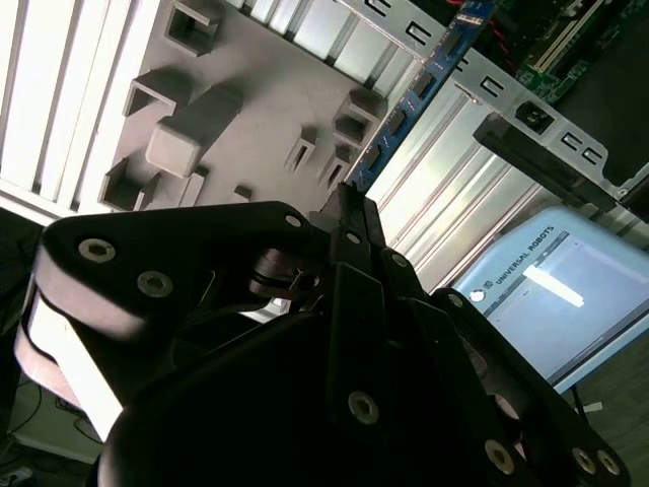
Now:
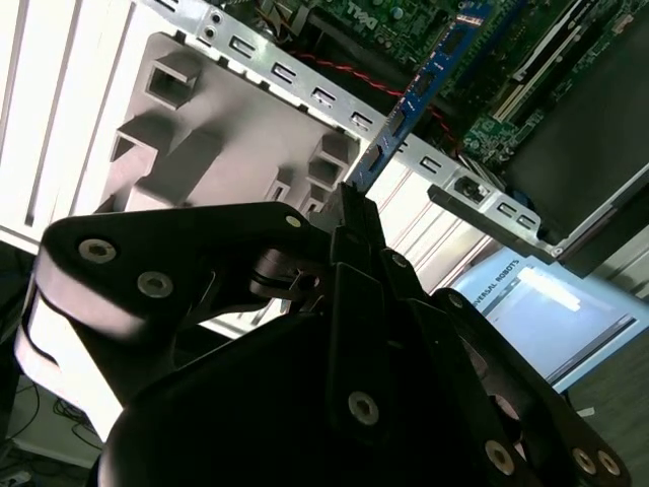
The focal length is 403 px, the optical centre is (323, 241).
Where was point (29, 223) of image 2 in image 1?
[37, 191]
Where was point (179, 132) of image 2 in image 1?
[199, 87]
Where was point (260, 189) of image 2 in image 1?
[281, 150]
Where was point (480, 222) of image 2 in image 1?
[533, 164]
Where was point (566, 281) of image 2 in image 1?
[600, 250]
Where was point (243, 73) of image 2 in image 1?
[267, 21]
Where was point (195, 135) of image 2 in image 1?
[214, 91]
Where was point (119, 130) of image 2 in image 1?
[135, 80]
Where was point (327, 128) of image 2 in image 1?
[354, 83]
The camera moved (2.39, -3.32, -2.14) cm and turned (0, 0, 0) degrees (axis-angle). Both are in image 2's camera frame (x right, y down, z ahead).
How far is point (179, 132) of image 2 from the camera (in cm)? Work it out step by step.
Match in image 1: (199, 87)
Lens distortion: small
Corrected for the turn = (199, 87) rotated by (0, 0, 0) degrees = (199, 87)
Disparity in y = 87 - 132 = -45 px
Pixels from centre = 87 - 241 = -154 px
Depth = (focal length * move down - pixels from centre * move ahead) / disparity = (403 * (-3.32) - (-154) * (-2.14)) / (-45) = (-1337.96 - 329.56) / (-45) = -1667.52 / (-45) = 37.1 cm
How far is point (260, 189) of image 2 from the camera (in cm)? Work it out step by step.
Match in image 1: (281, 150)
Lens distortion: small
Corrected for the turn = (281, 150) rotated by (0, 0, 0) degrees = (281, 150)
Disparity in y = 150 - 189 = -39 px
Pixels from centre = 150 - 241 = -91 px
Depth = (focal length * move down - pixels from centre * move ahead) / disparity = (403 * (-3.32) - (-91) * (-2.14)) / (-39) = (-1337.96 - 194.74) / (-39) = -1532.7 / (-39) = 39.3 cm
